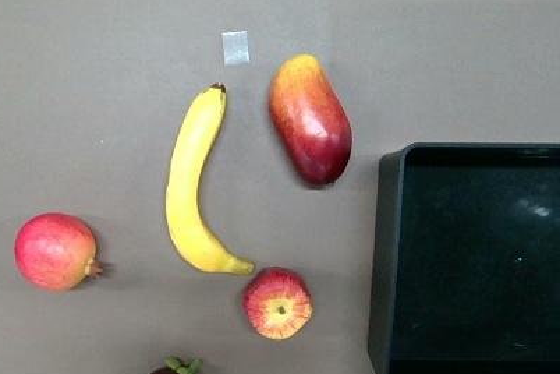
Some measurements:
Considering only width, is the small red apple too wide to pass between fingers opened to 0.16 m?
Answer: no
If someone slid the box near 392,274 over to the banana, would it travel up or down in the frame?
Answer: up
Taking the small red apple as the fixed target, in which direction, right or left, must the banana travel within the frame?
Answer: right
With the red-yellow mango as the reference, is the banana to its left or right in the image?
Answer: left
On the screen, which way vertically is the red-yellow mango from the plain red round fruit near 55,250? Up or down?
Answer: up
